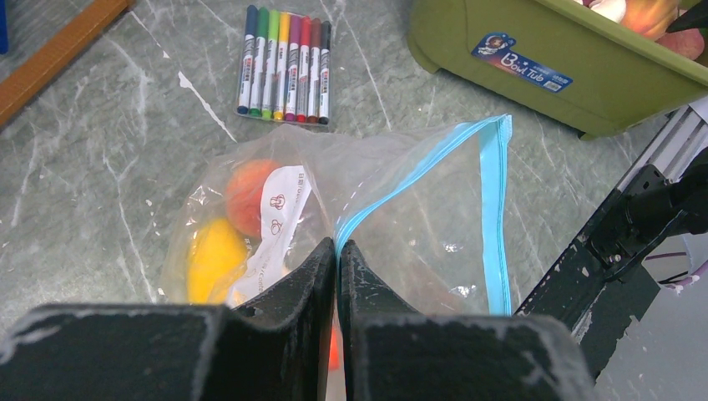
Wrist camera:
Input: In this picture, how far from the camera is the point at (650, 210), in meters?
Output: The camera is 0.444 meters from the point at (650, 210).
Input: Is the point at (187, 252) nearer the camera than the point at (447, 51), or is it the reverse?
Output: Looks like the point at (187, 252).
Input: the depth at the point at (98, 244), in meters?
Output: It's roughly 0.308 meters from the lens.
